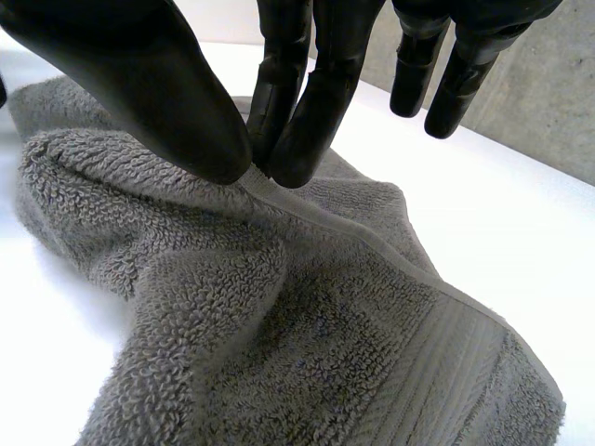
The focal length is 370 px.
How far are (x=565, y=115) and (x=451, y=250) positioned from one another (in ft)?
1.38

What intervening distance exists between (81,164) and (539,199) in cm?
52.0

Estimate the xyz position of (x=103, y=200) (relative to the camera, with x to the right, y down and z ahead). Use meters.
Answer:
(-0.074, -0.008, 0.141)

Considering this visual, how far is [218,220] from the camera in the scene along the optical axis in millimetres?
147

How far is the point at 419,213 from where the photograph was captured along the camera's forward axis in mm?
367

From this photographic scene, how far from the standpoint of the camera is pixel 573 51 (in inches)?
21.37

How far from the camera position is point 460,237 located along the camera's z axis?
346 mm

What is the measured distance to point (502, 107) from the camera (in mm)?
632

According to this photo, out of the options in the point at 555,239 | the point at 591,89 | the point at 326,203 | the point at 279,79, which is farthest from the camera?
the point at 591,89

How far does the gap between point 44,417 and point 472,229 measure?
1.182 feet

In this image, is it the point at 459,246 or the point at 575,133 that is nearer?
the point at 459,246

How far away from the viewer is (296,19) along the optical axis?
12.9 cm

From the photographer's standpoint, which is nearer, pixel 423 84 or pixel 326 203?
pixel 423 84

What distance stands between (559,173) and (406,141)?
26.2 centimetres

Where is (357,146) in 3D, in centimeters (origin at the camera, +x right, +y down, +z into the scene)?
(8.3, -9.7, 48.1)

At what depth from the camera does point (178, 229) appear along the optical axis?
14.3 centimetres

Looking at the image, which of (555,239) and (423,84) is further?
(555,239)

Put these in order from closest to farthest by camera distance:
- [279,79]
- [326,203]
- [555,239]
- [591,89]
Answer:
[279,79]
[326,203]
[555,239]
[591,89]

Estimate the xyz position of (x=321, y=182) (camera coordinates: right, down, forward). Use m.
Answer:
(0.024, -0.033, 0.327)

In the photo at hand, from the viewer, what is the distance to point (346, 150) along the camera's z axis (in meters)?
0.46

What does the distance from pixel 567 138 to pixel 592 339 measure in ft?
1.40

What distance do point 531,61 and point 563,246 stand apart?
14.31 inches

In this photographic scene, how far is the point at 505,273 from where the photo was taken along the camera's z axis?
0.32m
